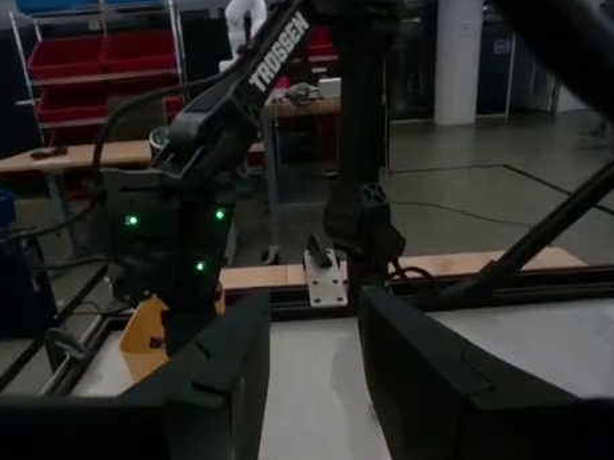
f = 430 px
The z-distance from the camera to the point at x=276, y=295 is 0.63 m.
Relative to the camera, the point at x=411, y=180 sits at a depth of 4.23 m.
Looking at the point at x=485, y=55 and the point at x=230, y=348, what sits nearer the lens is the point at x=230, y=348.
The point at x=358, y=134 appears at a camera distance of 0.53 m.
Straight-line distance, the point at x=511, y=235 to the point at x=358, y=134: 2.65 m.
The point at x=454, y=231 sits 2.99 m from the camera.
